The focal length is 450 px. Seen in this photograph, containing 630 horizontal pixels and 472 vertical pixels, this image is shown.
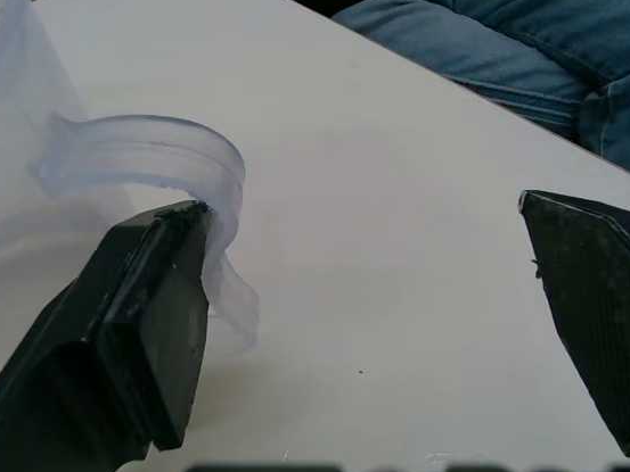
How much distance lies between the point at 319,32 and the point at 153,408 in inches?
9.62

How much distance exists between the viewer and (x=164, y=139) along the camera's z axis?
0.285ft

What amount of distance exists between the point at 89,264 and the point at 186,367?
0.023 metres

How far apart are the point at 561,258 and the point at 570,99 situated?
0.396 m

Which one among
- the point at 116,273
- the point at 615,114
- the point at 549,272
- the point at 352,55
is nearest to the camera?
the point at 116,273

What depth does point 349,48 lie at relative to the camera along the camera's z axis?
252 mm

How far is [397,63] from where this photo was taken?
247mm

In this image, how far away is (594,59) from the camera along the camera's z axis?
15.54 inches

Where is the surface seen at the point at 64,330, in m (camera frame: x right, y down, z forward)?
(-0.032, 0.012, 0.057)

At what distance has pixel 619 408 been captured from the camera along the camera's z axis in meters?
0.067

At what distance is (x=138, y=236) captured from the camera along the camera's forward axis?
71mm

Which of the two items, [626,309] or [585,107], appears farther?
[585,107]

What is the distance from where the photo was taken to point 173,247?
7.0 centimetres

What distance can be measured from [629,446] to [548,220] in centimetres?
4.2

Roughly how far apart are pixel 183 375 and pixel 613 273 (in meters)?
0.069

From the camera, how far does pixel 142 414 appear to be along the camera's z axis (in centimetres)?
6.5

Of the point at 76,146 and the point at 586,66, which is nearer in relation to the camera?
the point at 76,146

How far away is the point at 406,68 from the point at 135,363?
22.8 cm

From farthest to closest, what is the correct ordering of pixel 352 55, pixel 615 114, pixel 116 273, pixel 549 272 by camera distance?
pixel 615 114
pixel 352 55
pixel 549 272
pixel 116 273

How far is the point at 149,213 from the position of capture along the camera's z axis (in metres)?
0.079

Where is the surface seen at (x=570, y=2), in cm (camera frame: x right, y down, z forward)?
(23.8, -21.8, 40.7)

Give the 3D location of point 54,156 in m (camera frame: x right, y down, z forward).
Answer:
(-0.049, -0.015, 0.083)

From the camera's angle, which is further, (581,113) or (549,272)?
(581,113)
